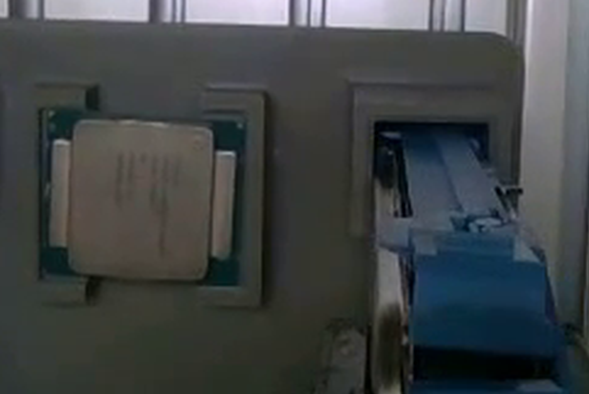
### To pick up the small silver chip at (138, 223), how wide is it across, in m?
0.037 meters

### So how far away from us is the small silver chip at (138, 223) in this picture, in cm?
25.4 centimeters

